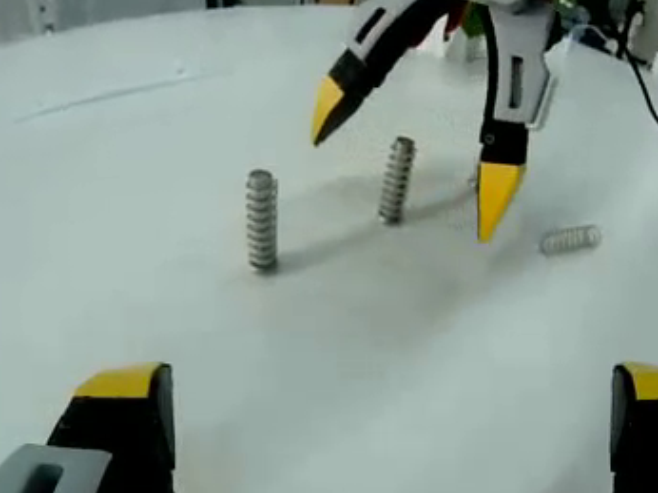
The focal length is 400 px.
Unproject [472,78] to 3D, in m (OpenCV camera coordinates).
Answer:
(0.226, -0.266, 0.573)

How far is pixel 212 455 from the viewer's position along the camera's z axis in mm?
140

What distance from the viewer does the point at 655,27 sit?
3459 millimetres

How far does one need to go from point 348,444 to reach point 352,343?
0.052 meters

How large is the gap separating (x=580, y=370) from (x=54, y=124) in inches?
19.76

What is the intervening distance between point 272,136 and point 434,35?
0.470 meters

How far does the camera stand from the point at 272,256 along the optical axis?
21.4 centimetres

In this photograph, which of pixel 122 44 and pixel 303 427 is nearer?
pixel 303 427

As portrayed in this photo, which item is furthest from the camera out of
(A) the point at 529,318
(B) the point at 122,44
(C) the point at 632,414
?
(B) the point at 122,44

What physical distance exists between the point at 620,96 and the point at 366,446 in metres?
0.929

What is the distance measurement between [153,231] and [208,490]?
162 millimetres

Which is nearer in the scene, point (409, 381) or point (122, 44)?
point (409, 381)

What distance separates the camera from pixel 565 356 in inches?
7.12

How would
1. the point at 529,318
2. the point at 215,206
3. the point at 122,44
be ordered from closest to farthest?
1. the point at 529,318
2. the point at 215,206
3. the point at 122,44

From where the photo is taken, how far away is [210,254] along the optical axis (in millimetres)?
228

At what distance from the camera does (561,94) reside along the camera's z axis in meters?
0.589

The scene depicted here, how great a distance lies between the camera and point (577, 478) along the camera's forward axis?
129 millimetres

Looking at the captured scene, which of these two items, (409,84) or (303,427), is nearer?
(303,427)

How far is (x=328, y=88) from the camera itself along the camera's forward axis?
241 millimetres

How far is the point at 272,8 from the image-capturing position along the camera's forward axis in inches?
38.81

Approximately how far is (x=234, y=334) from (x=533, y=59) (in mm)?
196

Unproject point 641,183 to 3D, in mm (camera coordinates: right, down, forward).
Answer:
(347, -61, 347)

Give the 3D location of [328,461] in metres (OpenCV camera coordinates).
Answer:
(-0.003, 0.085, 0.143)
